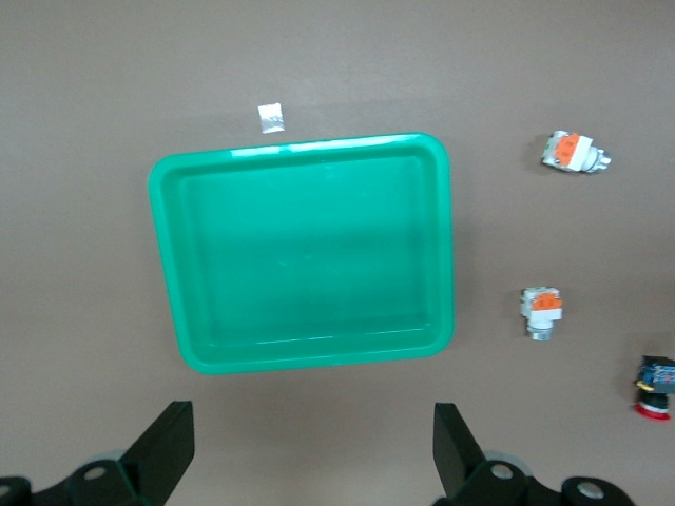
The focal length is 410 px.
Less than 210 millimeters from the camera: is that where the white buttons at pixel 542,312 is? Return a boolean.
False

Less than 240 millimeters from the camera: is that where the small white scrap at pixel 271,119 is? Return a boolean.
False

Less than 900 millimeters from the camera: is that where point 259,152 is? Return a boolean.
True

